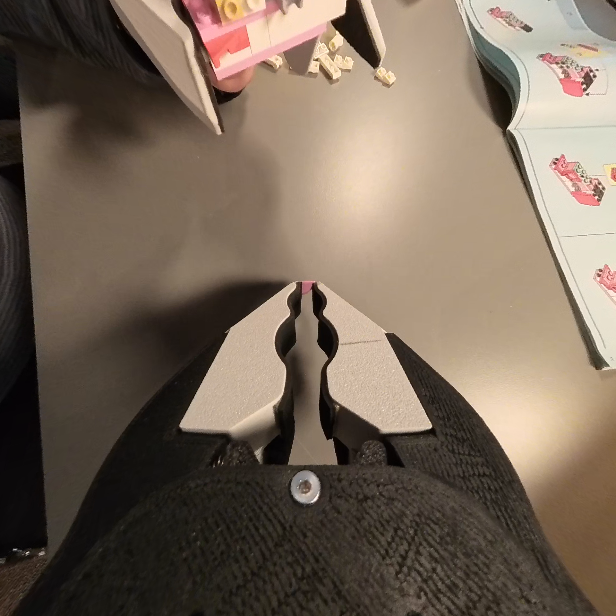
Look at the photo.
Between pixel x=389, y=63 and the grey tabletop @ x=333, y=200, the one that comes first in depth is the grey tabletop @ x=333, y=200.
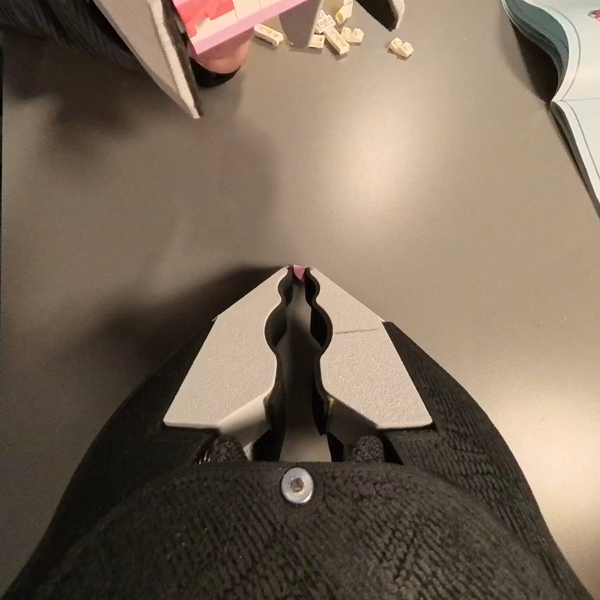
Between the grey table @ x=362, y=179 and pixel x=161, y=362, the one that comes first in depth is pixel x=161, y=362.
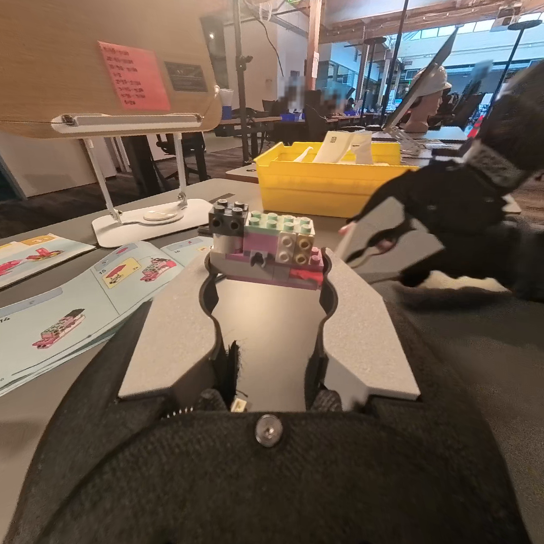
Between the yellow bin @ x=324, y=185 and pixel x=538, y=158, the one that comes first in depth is pixel x=538, y=158.
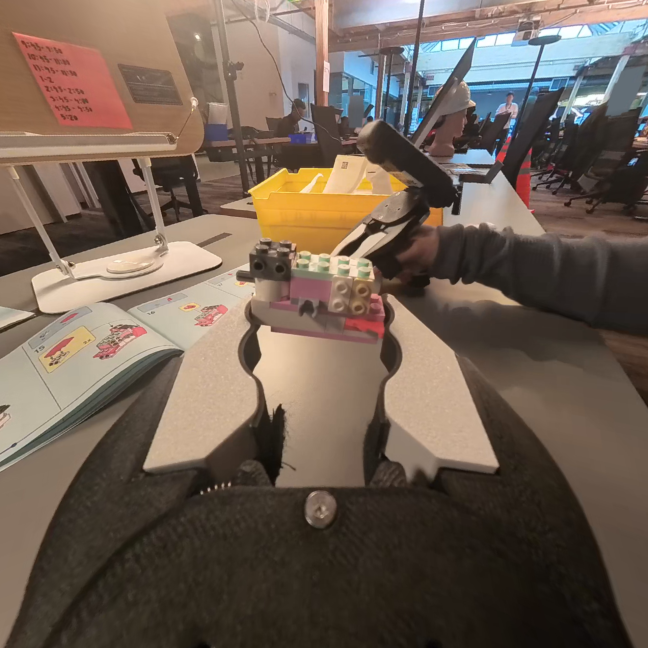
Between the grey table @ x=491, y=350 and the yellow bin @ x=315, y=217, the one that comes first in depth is the grey table.
